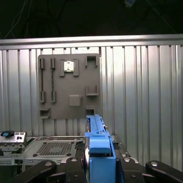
Out of the grey board seen at 69,87 and the spot at pixel 31,32, the one further from the camera is the spot at pixel 31,32.
Looking through the camera, the spot at pixel 144,62 is about 51.9 centimetres away.
Of the spot at pixel 56,100 and the spot at pixel 18,12, the shallower in depth is the spot at pixel 56,100.
The direct distance between the grey board seen at 69,87 and the spot at pixel 144,62 works out to 26.8 centimetres.
Seen from the camera, the spot at pixel 75,138 lies at a depth of 48.0 centimetres.
Measured point to point, the spot at pixel 82,46 and the spot at pixel 56,100 are 20.2 centimetres apart.
The distance between the lens and the spot at pixel 37,83 is 51.1 centimetres.
In camera coordinates, the spot at pixel 82,46 has a depth of 51.4 centimetres.
